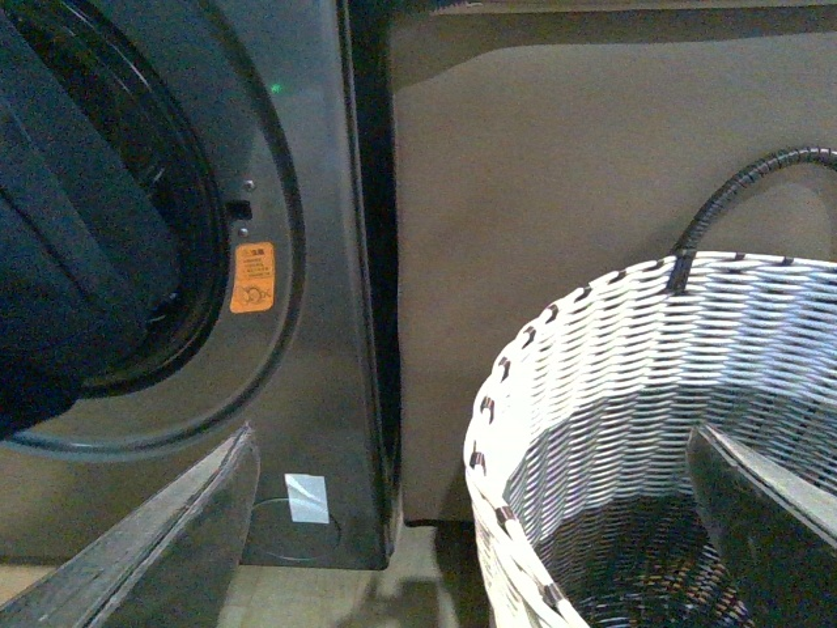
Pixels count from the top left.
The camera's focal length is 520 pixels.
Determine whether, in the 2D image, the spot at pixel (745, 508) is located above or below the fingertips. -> The spot at pixel (745, 508) appears below the fingertips in the 2D image.
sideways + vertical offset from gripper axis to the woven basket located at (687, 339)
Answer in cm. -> Aligning the claw with the woven basket located at (687, 339) in the gripper frame takes 20.0 cm to the right and 14.5 cm down.
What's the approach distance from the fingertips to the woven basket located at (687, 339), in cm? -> In the gripper's forward direction, the gap from the tips to the woven basket located at (687, 339) measures 26.7 cm.
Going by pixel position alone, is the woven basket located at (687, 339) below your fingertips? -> No.
